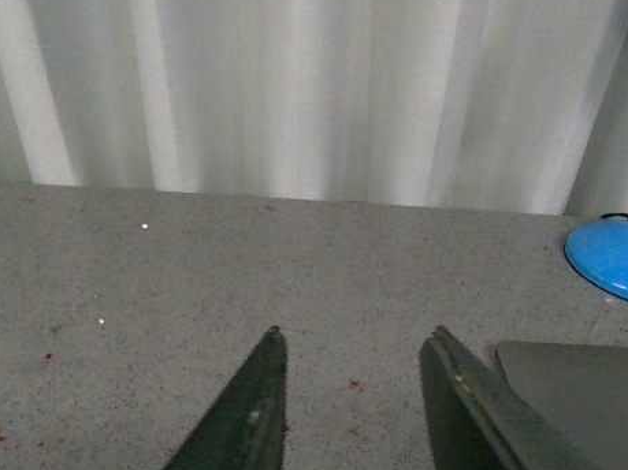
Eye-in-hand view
(1) How far is the spot at column 469, row 171 beyond the spot at column 80, row 447 as seen from the camera? (Unit: meters)
Solution: 0.328 m
(2) Which is farther away in this picture, the spot at column 223, row 317 or the spot at column 77, row 204?
Solution: the spot at column 77, row 204
(3) Depth estimate for the spot at column 260, row 243, please. (Unit: meters)
Solution: 0.572 m
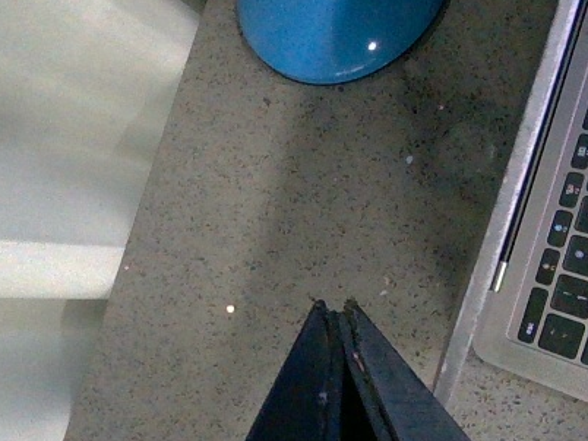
(4) How far is the spot at column 322, row 281 beyond the spot at column 512, row 377 as seen from the camera? (Unit: meters)
Solution: 0.052 m
(5) Which is farther away in this picture, the spot at column 562, row 406 or the spot at column 192, row 289?
Solution: the spot at column 192, row 289
(6) Depth estimate for the spot at column 0, row 100, please. (Unit: meters)
Solution: 0.352 m
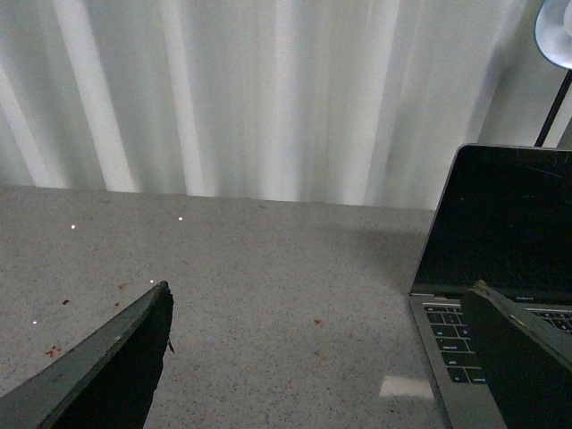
(7) How far is the spot at column 353, row 90 beyond the spot at column 55, row 312 as seen from the camera? (Unit: meters)
Solution: 0.145 m
(8) Which is farther away in this picture, the spot at column 243, row 138 or the spot at column 269, row 292?
Solution: the spot at column 243, row 138
(9) Depth estimate for the spot at column 441, row 121, please. (Unit: meters)
Solution: 0.589 m
